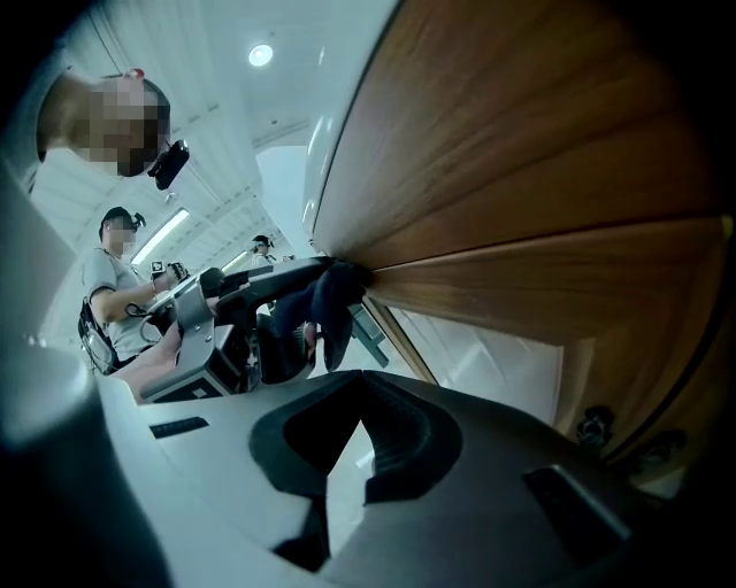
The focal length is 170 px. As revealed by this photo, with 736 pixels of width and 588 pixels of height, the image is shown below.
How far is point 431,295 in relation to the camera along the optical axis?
98 millimetres

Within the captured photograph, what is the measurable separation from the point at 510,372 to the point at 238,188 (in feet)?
13.012

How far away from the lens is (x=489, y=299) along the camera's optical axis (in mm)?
63

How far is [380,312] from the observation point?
22.4 centimetres

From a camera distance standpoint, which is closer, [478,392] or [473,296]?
[473,296]

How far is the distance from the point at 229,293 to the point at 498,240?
0.189 meters

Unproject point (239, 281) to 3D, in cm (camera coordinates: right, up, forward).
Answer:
(-11.8, 0.7, 14.6)

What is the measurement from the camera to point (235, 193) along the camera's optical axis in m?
2.605

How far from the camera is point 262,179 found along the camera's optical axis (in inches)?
107.74

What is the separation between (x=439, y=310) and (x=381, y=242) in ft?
0.180

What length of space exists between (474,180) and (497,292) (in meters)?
0.042

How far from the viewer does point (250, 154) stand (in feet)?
6.020

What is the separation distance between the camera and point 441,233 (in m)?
0.062

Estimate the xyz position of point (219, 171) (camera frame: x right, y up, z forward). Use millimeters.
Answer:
(-2198, 1795, 1885)

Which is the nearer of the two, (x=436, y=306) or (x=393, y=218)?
(x=393, y=218)

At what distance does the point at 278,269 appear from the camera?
0.513ft

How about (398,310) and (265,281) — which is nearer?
(265,281)
